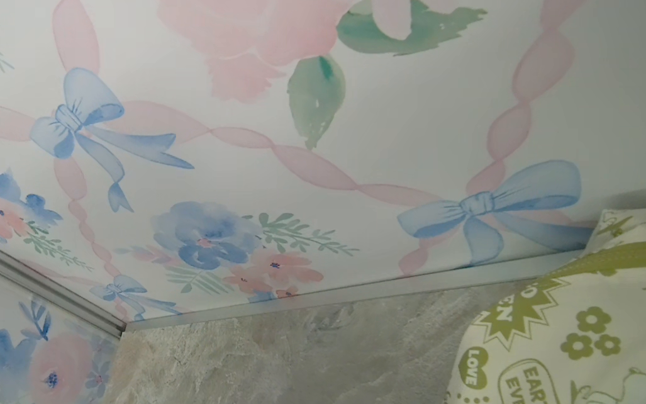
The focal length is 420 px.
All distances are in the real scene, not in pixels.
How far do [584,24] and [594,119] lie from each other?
0.080 m

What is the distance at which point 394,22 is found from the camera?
334mm

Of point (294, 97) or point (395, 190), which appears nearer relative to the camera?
point (294, 97)

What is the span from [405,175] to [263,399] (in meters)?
0.314

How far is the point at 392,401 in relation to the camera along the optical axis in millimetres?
469

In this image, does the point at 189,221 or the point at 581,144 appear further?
the point at 189,221

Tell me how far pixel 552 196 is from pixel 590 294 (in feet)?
0.376

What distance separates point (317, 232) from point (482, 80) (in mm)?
223

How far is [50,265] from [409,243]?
57.2cm

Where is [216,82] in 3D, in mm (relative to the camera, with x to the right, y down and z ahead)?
(-94, -97, 368)

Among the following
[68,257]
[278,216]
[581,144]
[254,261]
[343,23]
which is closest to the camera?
[343,23]

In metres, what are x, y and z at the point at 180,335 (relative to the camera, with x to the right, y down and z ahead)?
(-0.240, 0.214, 0.678)

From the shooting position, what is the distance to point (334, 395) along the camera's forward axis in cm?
50.0

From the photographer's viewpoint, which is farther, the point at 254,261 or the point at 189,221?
the point at 254,261

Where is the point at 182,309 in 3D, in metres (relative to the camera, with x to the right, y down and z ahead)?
(-0.249, 0.181, 0.716)

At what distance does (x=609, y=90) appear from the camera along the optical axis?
37.7 centimetres

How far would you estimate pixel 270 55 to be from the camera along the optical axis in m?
0.349

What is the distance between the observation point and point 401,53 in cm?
35.1

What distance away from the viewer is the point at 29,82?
363 mm

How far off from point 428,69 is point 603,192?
19.3 centimetres

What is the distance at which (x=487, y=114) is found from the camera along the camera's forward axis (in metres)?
0.391

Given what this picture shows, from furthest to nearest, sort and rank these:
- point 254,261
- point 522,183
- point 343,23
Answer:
point 254,261
point 522,183
point 343,23

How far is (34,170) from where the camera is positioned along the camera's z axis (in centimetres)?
45.6
